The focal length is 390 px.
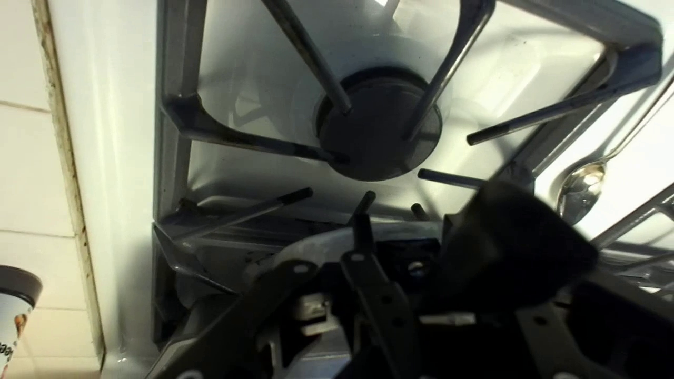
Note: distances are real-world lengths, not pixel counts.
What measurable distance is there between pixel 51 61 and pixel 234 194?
0.448ft

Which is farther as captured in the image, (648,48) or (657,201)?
(657,201)

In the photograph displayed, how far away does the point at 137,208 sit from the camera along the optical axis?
10.62 inches

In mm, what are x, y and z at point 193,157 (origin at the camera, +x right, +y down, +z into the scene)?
(-96, -24, 253)

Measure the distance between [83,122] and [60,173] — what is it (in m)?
0.045

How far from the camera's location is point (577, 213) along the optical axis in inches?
12.21

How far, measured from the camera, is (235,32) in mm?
198

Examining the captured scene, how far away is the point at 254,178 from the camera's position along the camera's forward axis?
28.1 centimetres

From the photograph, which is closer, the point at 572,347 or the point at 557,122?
the point at 572,347

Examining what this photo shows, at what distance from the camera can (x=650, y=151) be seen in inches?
11.28

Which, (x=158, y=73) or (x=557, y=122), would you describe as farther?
(x=557, y=122)

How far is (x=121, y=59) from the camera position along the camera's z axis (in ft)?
0.622

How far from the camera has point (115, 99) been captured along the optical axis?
20.5 cm

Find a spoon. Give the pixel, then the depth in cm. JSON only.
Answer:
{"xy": [582, 187], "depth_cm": 29.7}

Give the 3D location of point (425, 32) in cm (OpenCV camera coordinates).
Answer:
(4.9, -9.2, 22.2)

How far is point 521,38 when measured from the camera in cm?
23.1

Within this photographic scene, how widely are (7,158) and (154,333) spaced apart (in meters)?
0.262

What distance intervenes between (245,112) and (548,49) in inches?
7.48
